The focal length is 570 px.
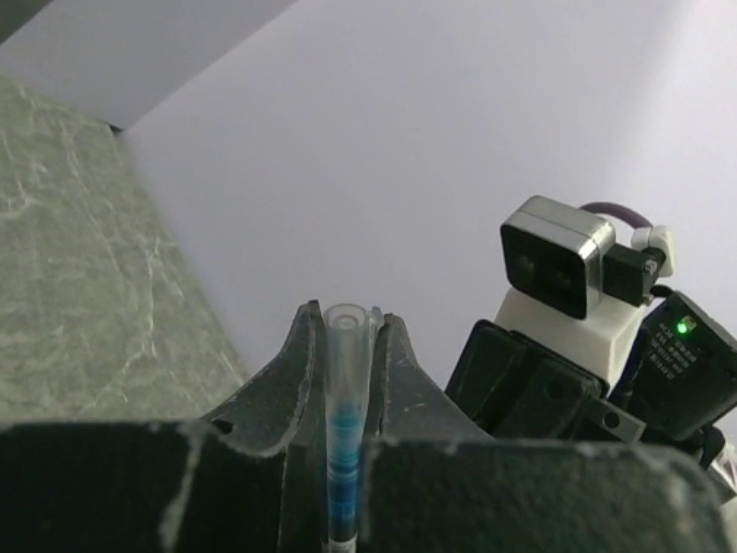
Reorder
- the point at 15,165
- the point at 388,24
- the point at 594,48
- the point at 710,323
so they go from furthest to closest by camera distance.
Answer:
the point at 388,24
the point at 594,48
the point at 15,165
the point at 710,323

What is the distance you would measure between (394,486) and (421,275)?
30.23 inches

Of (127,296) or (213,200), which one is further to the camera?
(213,200)

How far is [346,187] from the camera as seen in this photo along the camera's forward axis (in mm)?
828

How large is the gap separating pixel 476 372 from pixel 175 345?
51.2cm

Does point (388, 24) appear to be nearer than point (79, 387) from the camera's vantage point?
No

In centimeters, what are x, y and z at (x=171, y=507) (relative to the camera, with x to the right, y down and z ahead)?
(-1.4, 1.6, 4.1)

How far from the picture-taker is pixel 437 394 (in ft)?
0.305

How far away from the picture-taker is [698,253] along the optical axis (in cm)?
73.1

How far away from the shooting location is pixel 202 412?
0.634m

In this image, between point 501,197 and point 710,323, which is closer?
point 710,323

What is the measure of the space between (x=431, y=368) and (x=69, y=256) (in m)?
0.466

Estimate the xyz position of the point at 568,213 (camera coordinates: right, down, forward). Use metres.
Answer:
(0.081, -0.026, 0.229)

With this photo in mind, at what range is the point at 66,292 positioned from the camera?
0.551m

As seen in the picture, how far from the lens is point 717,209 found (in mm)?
729

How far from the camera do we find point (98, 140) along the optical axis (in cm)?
79.7

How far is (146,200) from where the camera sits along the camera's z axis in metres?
0.821

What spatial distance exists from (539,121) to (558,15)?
0.510ft

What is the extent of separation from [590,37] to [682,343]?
645 mm

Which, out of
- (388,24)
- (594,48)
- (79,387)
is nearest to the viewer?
(79,387)

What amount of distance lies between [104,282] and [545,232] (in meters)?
0.527

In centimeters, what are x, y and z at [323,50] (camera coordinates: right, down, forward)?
(-6.8, -33.9, 84.6)

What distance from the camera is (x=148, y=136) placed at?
897 mm
